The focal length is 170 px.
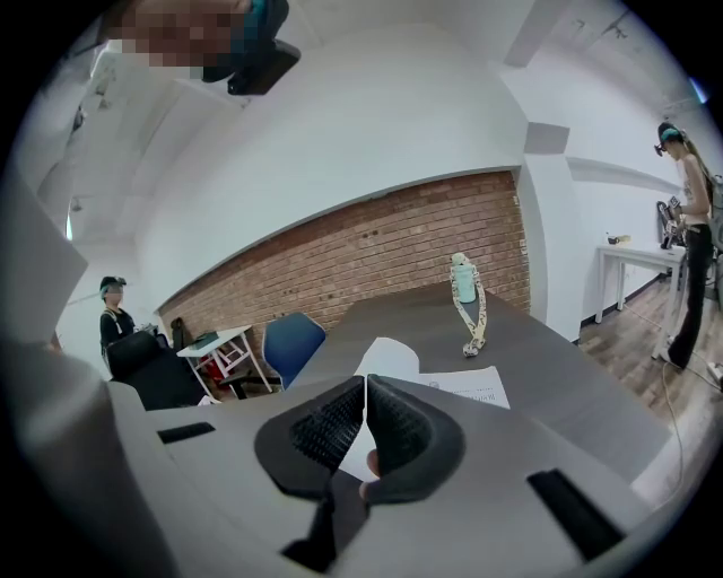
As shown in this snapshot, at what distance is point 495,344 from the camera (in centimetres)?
41.6

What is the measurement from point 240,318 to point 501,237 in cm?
271.3

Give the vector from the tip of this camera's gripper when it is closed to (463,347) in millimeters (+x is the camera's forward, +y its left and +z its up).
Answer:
(320, -294, -111)

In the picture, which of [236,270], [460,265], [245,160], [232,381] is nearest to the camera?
[460,265]

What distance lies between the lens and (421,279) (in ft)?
4.13

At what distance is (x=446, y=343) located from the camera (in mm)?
512

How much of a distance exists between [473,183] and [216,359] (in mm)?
2681

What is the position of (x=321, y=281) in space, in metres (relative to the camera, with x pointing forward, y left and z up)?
(1.423, 0.348, 0.064)

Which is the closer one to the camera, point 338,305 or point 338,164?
point 338,164

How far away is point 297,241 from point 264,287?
0.60m

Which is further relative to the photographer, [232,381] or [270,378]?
[270,378]

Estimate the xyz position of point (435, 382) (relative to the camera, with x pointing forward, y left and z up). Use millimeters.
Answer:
(357, -174, -222)

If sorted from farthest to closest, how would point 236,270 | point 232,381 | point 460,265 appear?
point 236,270 > point 232,381 > point 460,265

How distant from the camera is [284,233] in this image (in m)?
1.38

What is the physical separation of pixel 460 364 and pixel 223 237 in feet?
6.62

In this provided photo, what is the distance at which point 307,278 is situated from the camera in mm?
1440

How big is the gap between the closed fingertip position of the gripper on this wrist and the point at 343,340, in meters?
0.68

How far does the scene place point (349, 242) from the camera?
1295 mm

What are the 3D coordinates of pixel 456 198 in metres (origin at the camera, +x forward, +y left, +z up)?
(1.065, -0.693, 0.668)

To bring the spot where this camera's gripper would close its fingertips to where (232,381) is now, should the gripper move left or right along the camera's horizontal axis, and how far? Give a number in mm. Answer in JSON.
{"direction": "left", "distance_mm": 819}

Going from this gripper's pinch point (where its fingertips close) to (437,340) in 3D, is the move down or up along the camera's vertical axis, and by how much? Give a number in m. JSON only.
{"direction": "down", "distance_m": 0.124}

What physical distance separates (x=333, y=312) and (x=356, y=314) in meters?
0.46

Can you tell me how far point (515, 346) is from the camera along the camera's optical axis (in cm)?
37.3

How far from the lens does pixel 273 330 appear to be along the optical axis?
1212mm

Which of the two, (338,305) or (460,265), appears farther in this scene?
(338,305)

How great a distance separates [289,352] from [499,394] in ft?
4.12

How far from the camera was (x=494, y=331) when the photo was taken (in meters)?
0.48
